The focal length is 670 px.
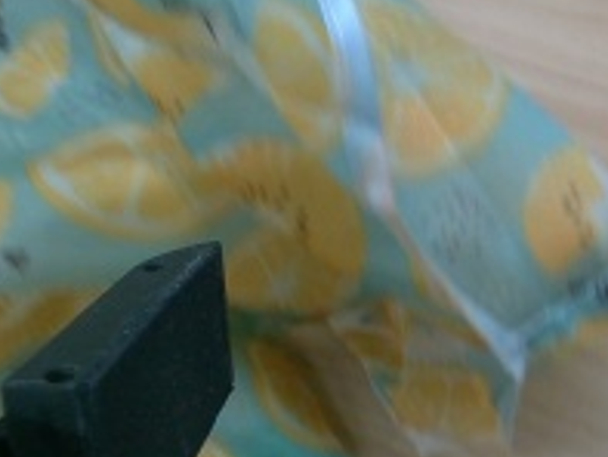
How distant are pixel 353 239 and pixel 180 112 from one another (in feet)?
0.179

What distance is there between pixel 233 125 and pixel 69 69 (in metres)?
0.047

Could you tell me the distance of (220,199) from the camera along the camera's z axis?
181 millimetres

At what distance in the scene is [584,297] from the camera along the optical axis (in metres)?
0.146

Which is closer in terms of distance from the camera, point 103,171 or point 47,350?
point 47,350

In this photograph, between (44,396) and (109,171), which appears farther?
(109,171)

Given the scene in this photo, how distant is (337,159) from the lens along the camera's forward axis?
159 mm

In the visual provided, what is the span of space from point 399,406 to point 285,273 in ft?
0.173

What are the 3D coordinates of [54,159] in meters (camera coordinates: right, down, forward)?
(-0.060, -0.017, 0.180)

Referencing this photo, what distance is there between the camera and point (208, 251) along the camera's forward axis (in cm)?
9.5

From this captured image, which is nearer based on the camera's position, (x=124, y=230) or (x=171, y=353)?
(x=171, y=353)

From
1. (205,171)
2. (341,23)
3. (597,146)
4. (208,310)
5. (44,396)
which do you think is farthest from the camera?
(597,146)

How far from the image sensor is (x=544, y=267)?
14.6 centimetres

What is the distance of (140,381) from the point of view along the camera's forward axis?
76 mm

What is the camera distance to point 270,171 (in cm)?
17.1

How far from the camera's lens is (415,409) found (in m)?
0.193

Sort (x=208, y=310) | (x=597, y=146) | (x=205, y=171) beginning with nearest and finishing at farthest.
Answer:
(x=208, y=310)
(x=205, y=171)
(x=597, y=146)

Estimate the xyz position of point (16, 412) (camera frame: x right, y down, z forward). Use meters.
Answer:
(-0.026, 0.017, 0.068)

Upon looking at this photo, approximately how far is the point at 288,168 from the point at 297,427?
0.083m

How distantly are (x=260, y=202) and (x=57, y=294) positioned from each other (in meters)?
0.055

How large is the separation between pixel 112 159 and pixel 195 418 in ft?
0.350

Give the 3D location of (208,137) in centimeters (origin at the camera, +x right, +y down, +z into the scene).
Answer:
(-2.3, -2.3, 17.6)

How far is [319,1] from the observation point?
16.1 cm
